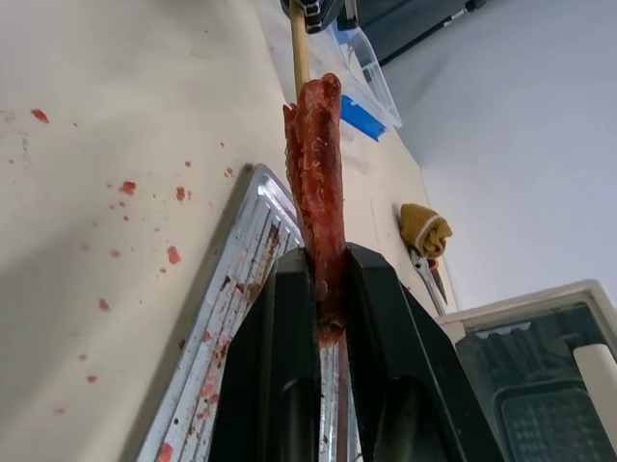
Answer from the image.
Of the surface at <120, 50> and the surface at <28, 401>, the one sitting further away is the surface at <120, 50>.
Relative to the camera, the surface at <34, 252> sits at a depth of 5.1 inches.
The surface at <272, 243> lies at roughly 9.7 inches from the camera.
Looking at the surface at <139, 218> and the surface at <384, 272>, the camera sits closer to the surface at <384, 272>.
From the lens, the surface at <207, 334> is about 6.9 inches away.
